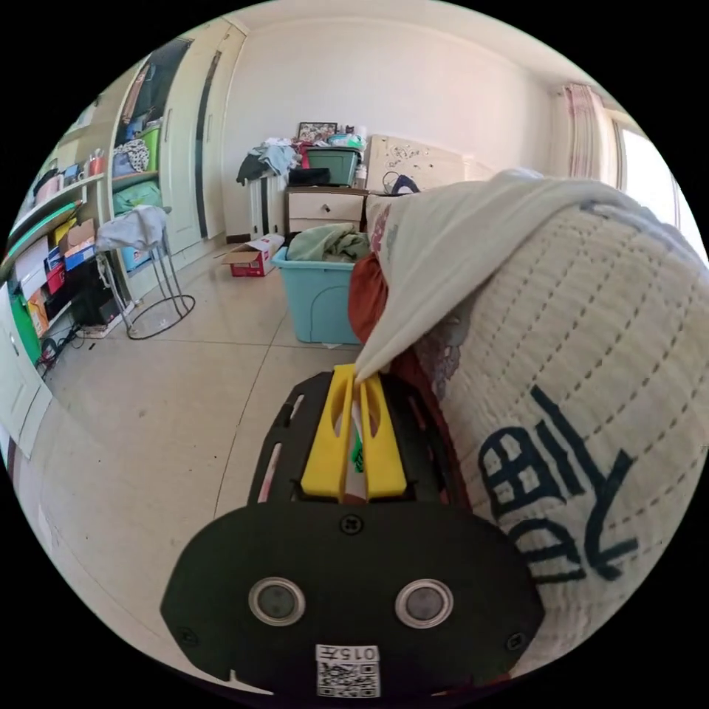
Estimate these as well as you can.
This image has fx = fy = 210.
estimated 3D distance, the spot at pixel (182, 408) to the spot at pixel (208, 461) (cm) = 20.9
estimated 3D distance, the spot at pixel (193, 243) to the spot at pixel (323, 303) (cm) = 187.7
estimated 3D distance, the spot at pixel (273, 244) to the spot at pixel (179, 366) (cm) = 104.5
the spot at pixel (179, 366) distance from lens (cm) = 58.6
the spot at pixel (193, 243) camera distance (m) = 1.384
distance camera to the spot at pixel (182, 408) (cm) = 47.7
